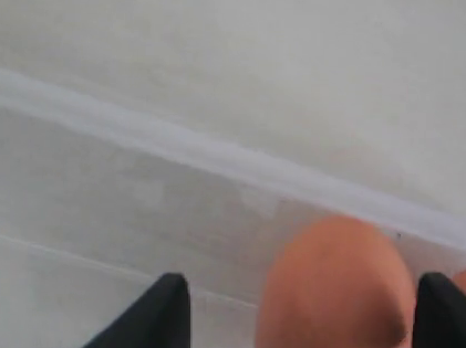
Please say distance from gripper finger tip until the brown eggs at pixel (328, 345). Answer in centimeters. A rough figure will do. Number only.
1

